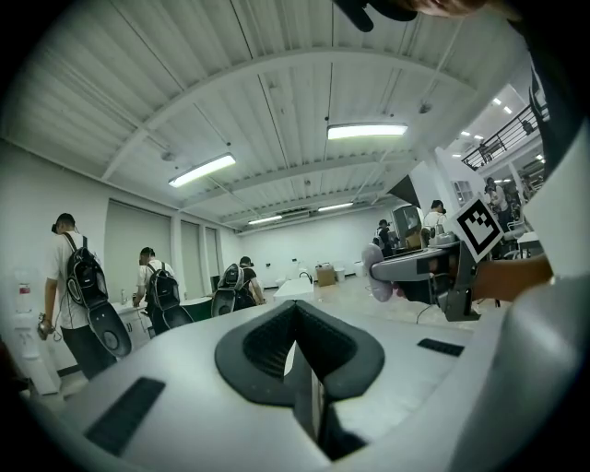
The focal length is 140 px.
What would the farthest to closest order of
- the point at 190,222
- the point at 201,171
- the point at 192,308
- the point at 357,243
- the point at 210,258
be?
the point at 357,243 → the point at 210,258 → the point at 190,222 → the point at 192,308 → the point at 201,171

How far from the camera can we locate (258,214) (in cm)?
437.9

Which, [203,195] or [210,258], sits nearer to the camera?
[203,195]

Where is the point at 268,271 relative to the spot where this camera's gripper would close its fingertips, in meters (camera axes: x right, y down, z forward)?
(-0.926, 1.415, 5.085)

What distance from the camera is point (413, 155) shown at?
2293mm

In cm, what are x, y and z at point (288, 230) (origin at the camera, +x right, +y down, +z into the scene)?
(-17.1, -9.5, 520.9)

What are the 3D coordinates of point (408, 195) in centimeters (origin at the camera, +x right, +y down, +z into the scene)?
(350.3, -113.4, 339.8)

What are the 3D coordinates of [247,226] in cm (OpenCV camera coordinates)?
(-172.1, -27.2, 515.9)

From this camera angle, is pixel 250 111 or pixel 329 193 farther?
pixel 329 193

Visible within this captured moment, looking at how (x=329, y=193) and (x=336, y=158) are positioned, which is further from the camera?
(x=329, y=193)

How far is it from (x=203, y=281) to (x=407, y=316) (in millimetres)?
4699

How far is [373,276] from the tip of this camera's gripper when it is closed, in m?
0.135

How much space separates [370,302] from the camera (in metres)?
2.472

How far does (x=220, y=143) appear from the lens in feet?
5.460

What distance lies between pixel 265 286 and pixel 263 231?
2137 mm

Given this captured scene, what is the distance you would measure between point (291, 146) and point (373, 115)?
135.4 cm

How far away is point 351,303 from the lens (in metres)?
2.701

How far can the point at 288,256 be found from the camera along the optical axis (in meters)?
5.155

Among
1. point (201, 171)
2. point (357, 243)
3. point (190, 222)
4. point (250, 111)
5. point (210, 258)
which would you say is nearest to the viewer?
point (250, 111)

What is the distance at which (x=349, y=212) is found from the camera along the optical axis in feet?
16.293

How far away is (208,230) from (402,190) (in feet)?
20.728

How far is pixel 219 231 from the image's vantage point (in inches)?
179.40

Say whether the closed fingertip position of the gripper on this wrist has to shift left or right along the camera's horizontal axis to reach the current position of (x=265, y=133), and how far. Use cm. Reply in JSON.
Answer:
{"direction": "left", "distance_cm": 38.2}

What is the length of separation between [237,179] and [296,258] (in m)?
3.456

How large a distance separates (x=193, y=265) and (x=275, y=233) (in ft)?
9.749

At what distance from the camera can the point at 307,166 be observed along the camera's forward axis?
2.573m

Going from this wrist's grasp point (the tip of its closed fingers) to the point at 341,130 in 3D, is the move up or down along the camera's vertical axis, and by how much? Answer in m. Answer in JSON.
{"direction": "up", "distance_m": 1.327}
